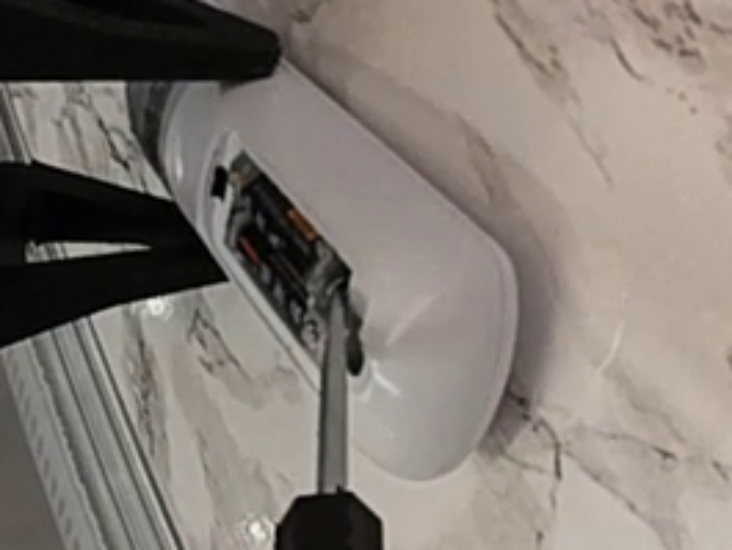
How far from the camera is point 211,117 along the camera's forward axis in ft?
0.625

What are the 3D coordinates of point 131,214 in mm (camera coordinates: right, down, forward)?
(-56, -14, 222)

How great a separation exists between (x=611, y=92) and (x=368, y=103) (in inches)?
2.39

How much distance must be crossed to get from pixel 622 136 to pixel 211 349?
0.496 ft

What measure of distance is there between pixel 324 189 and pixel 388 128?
0.075 ft

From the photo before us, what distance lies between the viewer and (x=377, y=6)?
176mm

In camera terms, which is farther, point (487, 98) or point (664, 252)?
point (487, 98)

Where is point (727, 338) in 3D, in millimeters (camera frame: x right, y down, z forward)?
(49, 9, 122)

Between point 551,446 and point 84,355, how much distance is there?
241mm

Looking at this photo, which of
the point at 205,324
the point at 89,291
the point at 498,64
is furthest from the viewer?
the point at 205,324

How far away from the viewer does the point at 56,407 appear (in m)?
0.393

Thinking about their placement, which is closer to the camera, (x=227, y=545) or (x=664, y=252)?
(x=664, y=252)

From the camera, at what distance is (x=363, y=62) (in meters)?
0.182

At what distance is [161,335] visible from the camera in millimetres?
283

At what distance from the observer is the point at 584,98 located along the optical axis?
13.7 centimetres

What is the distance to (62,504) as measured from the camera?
404 millimetres

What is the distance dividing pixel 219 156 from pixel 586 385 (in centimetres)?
8.6

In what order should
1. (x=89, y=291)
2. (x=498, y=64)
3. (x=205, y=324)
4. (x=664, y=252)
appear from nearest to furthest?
(x=664, y=252)
(x=498, y=64)
(x=89, y=291)
(x=205, y=324)

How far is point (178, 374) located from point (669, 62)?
0.622 ft

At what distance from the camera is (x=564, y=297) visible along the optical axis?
0.147m

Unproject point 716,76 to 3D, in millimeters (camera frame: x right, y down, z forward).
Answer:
(46, -25, 118)

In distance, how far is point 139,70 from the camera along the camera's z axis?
0.583 feet
